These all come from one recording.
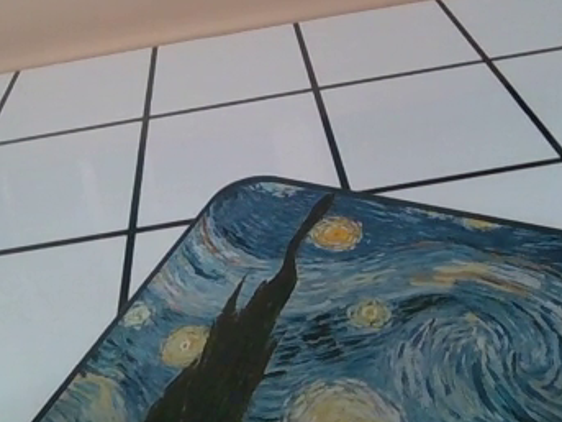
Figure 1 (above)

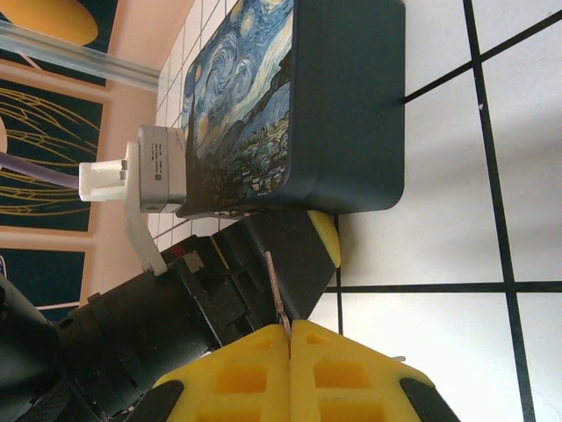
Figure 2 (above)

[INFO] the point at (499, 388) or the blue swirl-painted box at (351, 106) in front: point at (499, 388)
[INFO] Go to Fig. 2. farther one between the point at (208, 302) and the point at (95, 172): point at (95, 172)
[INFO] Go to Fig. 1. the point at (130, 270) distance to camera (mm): 275
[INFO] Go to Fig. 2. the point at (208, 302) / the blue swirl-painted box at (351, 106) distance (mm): 114
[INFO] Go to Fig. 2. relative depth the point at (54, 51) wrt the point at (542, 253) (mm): 630
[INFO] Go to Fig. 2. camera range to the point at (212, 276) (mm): 169
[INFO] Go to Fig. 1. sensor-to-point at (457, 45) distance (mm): 393
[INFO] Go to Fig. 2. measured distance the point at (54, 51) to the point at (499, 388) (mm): 956
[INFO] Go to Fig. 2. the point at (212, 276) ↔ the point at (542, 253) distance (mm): 137
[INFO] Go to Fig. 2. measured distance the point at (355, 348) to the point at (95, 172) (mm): 175
